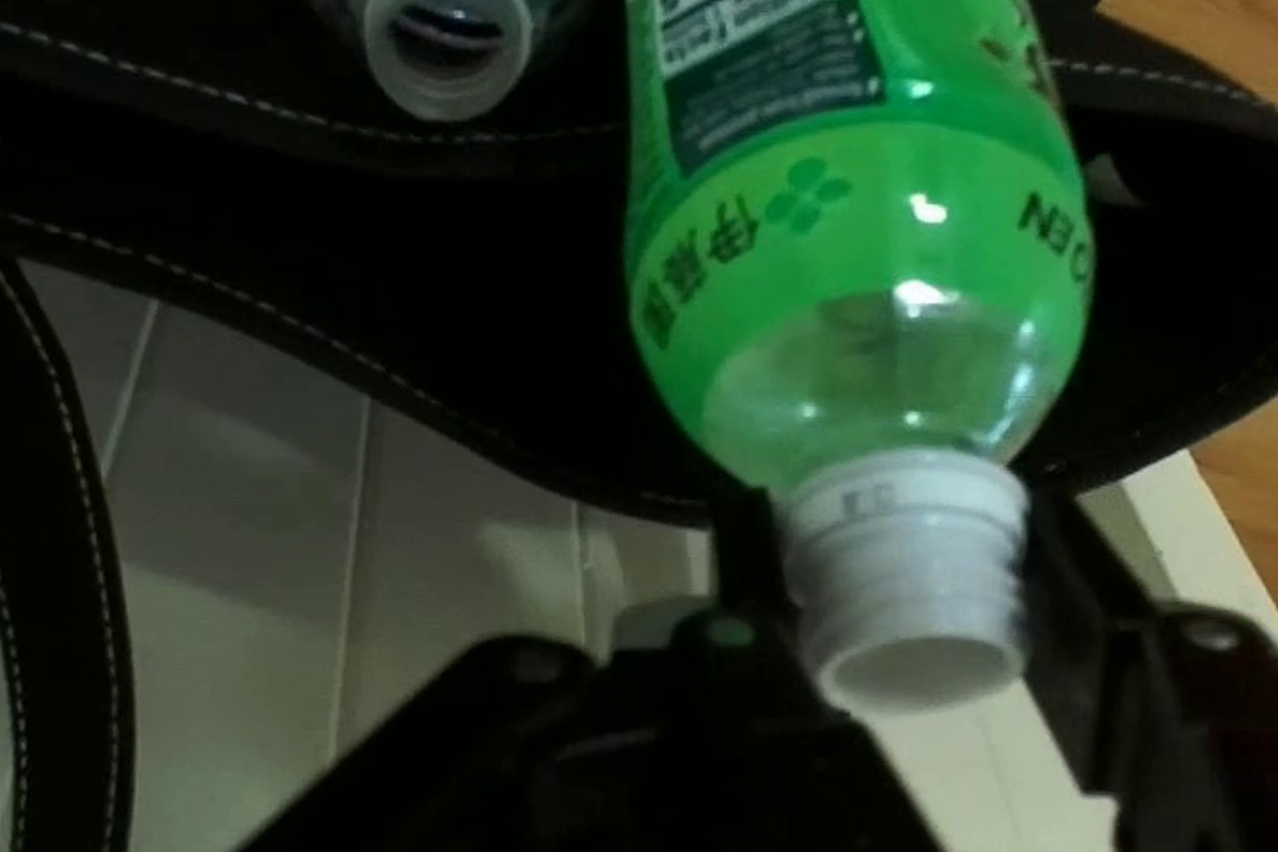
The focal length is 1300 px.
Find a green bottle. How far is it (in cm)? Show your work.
Pixel: (858, 192)
Opposite edges: (625, 256), (1091, 238)
Apparent span = sqrt((1091 - 625)^2 + (256 - 238)^2) = 466 px
Real span ≈ 6.0 cm
Distance = focal length * real span / apparent span = 1300 * 6.0 / 466 = 16.7 cm
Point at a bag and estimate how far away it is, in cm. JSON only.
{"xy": [341, 210], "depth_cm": 29.5}
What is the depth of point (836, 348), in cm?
15.7
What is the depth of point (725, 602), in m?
0.139
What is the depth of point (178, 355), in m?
0.470
